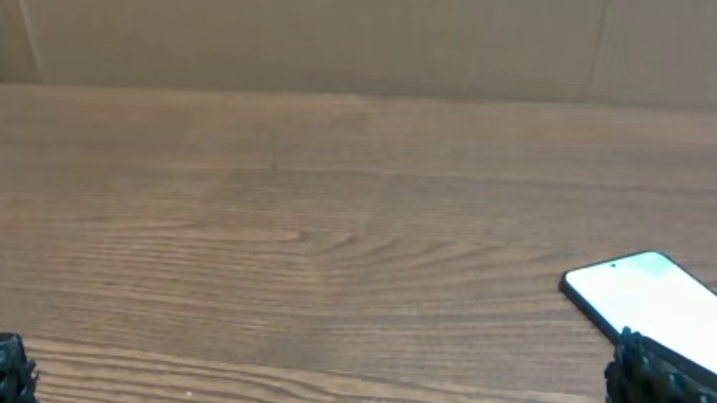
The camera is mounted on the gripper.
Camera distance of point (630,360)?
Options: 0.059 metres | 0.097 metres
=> 0.097 metres
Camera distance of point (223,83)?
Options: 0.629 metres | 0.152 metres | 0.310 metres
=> 0.629 metres
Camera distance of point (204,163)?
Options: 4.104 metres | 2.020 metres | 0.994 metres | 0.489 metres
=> 0.489 metres
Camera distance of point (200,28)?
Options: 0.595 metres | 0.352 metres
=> 0.595 metres
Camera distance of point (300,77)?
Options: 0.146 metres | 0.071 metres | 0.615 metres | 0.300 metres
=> 0.615 metres
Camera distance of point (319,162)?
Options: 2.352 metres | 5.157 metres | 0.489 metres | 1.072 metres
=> 0.489 metres
